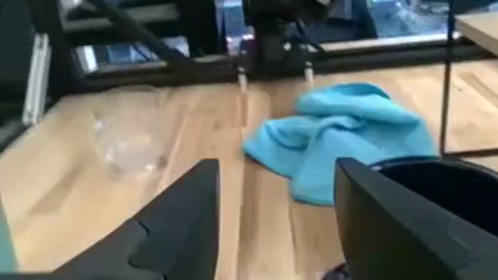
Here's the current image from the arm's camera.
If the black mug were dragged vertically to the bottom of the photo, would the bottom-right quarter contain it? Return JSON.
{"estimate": "yes"}
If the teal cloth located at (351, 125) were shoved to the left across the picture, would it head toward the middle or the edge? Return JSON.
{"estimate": "the middle"}
